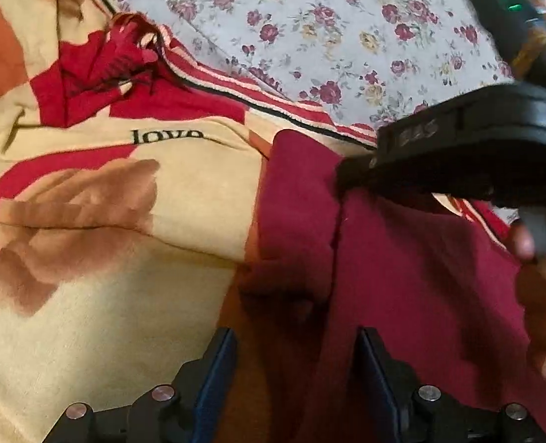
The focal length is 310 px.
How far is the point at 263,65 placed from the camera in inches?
11.57

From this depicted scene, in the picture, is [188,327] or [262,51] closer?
[188,327]

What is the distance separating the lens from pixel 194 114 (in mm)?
254

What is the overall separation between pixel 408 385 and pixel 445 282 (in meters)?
0.099

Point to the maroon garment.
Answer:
(397,281)

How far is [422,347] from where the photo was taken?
0.123 meters

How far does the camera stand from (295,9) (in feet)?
0.910

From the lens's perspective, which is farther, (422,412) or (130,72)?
(130,72)

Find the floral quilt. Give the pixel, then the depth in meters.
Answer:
[298,9], 0.278 meters

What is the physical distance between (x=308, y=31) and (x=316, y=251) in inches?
10.27

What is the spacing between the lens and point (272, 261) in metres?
0.141

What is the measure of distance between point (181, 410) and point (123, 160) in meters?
0.158

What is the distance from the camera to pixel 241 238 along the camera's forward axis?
0.538 ft

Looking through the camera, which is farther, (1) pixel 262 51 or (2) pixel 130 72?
(1) pixel 262 51

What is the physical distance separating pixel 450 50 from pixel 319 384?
385 mm

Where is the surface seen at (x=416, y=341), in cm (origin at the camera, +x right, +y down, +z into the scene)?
(6.8, 5.6, 12.4)

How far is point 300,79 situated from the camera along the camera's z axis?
0.300 m

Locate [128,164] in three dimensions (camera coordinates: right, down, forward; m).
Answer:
(-0.090, -0.037, 0.172)

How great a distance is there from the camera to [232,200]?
0.609 feet
